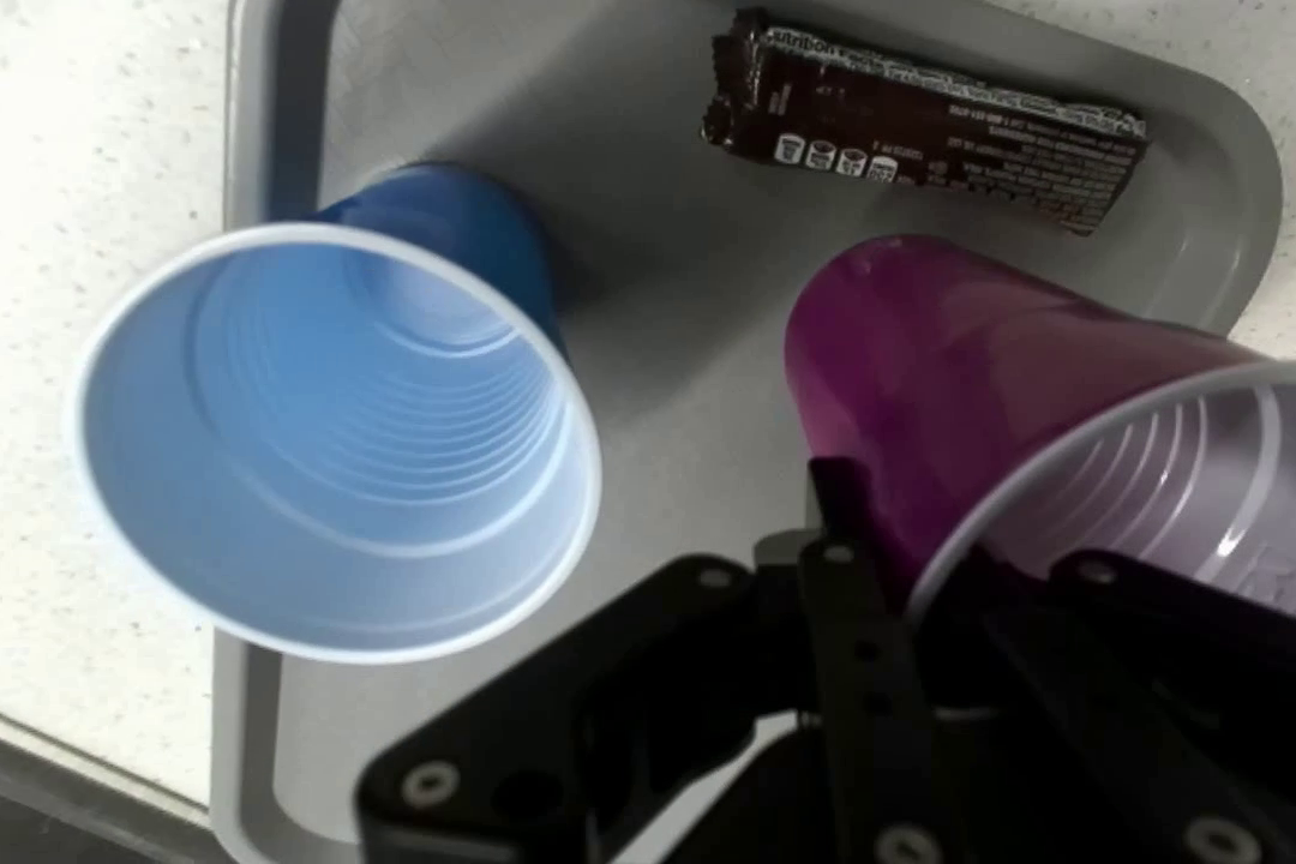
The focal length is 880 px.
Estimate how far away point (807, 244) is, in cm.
27.1
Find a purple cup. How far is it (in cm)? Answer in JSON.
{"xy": [1057, 427], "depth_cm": 11.6}
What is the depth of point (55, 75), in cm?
23.0
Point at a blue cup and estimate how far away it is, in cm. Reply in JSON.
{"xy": [337, 430], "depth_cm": 22.5}
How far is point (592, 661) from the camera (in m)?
0.103
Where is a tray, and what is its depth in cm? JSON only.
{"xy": [551, 91], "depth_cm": 24.1}
